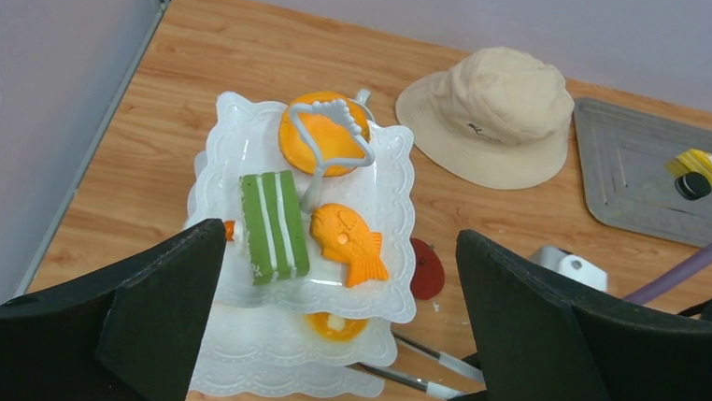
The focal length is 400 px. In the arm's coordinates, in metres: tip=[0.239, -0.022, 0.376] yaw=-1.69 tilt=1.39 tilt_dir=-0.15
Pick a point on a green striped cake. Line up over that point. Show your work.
Green striped cake: at (269, 198)
Spot straight below the gripper: (309, 303)
Error right in the image ≈ -0.031 m
Error up in the image ≈ 0.055 m
Image right, in the arm's axes = (cos(yaw), sin(yaw)) = (cos(-1.69), sin(-1.69)) = (-0.119, -0.993)
Image up, in the arm's axes = (-sin(yaw), cos(yaw)) = (0.993, -0.119)
Move = error right × image right + error up × image up = -0.031 × (-0.119, -0.993) + 0.055 × (0.993, -0.119) = (0.058, 0.024) m
Target = tip + move = (0.239, -0.022) + (0.058, 0.024) = (0.297, 0.002) m
Length of the move = √(0.058² + 0.024²) = 0.063 m
Lined up before the move (within 0.02 m)? 0.063 ≥ 0.02, so no
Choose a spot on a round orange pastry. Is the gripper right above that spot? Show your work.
Round orange pastry: at (333, 138)
Spot straight below the gripper: (309, 303)
Error right in the image ≈ 0.005 m
Error up in the image ≈ 0.097 m
Image right, in the arm's axes = (cos(yaw), sin(yaw)) = (cos(-1.69), sin(-1.69)) = (-0.119, -0.993)
Image up, in the arm's axes = (-sin(yaw), cos(yaw)) = (0.993, -0.119)
Move = error right × image right + error up × image up = 0.005 × (-0.119, -0.993) + 0.097 × (0.993, -0.119) = (0.096, -0.017) m
Target = tip + move = (0.239, -0.022) + (0.096, -0.017) = (0.335, -0.039) m
Length of the move = √(0.096² + (-0.017)²) = 0.097 m
Lined up (within 0.02 m)? 0.097 ≥ 0.02, so no
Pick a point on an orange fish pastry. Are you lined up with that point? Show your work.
Orange fish pastry: at (349, 243)
Spot straight below the gripper: (309, 303)
Error right in the image ≈ 0.022 m
Error up in the image ≈ 0.036 m
Image right, in the arm's axes = (cos(yaw), sin(yaw)) = (cos(-1.69), sin(-1.69)) = (-0.119, -0.993)
Image up, in the arm's axes = (-sin(yaw), cos(yaw)) = (0.993, -0.119)
Move = error right × image right + error up × image up = 0.022 × (-0.119, -0.993) + 0.036 × (0.993, -0.119) = (0.033, -0.026) m
Target = tip + move = (0.239, -0.022) + (0.033, -0.026) = (0.272, -0.048) m
Length of the move = √(0.033² + (-0.026)²) = 0.042 m
Lined up (within 0.02 m)? 0.042 ≥ 0.02, so no
